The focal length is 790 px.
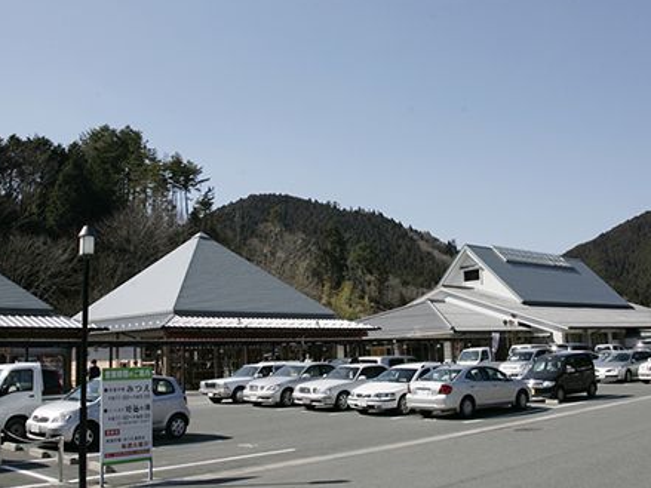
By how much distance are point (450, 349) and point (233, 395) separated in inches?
1030

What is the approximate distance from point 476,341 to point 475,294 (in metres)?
10.1

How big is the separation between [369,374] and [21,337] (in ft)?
60.2

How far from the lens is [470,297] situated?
61769 millimetres

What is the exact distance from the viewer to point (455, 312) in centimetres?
5745

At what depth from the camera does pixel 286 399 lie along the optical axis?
28142mm

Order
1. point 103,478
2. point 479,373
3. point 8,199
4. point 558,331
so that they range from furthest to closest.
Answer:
point 8,199 → point 558,331 → point 479,373 → point 103,478

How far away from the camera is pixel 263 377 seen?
98.8 ft

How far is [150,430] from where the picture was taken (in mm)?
13266

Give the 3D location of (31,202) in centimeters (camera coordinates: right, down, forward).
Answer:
(-2546, -360, 6832)

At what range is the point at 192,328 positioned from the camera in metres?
39.6

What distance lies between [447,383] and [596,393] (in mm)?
11077

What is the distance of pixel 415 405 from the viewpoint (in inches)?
881

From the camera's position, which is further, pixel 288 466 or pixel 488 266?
pixel 488 266

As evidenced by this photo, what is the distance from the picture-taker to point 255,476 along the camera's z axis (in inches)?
518

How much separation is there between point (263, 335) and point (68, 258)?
27.2m

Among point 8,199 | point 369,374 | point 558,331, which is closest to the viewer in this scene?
point 369,374

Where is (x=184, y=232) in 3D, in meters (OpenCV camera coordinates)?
(-13.11, -1.10, 73.45)

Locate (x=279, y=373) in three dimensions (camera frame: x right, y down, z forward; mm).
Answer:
(-1757, 4929, 30242)

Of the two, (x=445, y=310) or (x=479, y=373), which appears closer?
(x=479, y=373)

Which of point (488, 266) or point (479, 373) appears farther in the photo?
point (488, 266)

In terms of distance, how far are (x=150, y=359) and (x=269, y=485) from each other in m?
28.0

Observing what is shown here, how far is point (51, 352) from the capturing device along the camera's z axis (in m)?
34.6
